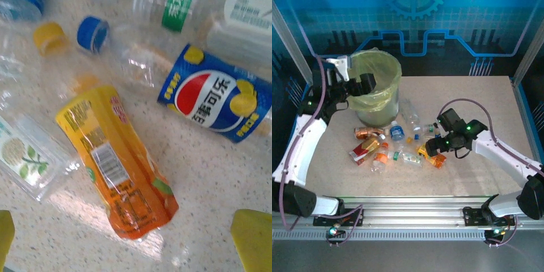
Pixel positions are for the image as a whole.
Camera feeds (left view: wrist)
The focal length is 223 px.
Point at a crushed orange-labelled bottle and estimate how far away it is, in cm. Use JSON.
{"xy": [117, 170], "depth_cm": 17.5}
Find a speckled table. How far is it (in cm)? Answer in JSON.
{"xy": [208, 193], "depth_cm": 22.3}
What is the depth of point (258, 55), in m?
0.173
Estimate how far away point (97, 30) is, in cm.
19.9
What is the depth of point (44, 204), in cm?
25.1
